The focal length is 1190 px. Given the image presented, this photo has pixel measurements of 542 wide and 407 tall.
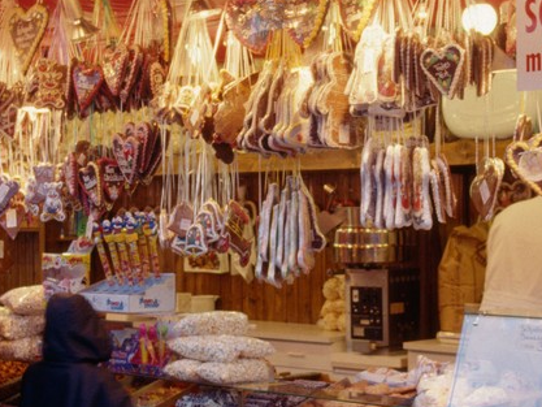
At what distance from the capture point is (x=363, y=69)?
458 centimetres

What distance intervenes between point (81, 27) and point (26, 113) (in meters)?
0.65

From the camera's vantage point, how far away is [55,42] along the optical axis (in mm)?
6137

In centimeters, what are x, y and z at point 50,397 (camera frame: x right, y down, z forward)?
(-81, 71, 436)

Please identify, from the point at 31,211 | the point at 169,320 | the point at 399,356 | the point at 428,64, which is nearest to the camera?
the point at 428,64

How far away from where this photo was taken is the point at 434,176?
4.58 meters

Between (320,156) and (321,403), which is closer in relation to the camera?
(321,403)

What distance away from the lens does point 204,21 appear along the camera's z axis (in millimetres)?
5394

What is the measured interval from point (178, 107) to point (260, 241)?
2.30 feet

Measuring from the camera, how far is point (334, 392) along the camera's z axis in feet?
14.7

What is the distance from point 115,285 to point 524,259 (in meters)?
2.11

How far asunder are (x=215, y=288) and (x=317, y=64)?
5.49 m

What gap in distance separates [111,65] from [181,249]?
94cm

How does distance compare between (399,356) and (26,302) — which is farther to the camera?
(399,356)

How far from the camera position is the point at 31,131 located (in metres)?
6.39

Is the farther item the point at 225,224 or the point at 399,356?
the point at 399,356

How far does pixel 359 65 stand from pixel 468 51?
1.48 ft

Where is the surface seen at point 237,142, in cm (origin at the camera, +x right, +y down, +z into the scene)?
(-14, -26, 505)

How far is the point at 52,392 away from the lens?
14.3ft

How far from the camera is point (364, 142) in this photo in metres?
4.86

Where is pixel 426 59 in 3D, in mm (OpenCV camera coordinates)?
(578, -535, 4407)

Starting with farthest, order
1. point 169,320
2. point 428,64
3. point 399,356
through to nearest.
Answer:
point 399,356, point 169,320, point 428,64

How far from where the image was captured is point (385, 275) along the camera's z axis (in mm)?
8193
